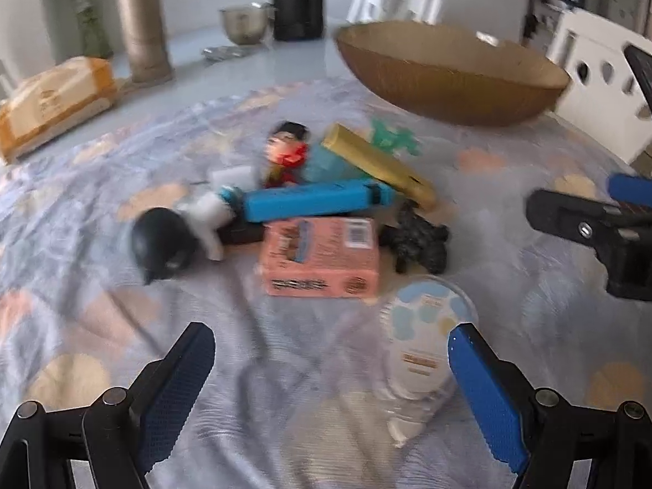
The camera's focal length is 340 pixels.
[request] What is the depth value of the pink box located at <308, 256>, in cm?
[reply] The pink box located at <308, 256> sits about 16.3 centimetres away.
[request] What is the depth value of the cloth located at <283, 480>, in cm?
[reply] The cloth located at <283, 480> sits about 10.4 centimetres away.
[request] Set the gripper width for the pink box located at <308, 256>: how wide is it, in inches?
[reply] Around 2.3 inches, I'd say.
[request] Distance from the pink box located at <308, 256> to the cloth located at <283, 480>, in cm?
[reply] Roughly 10.2 centimetres.
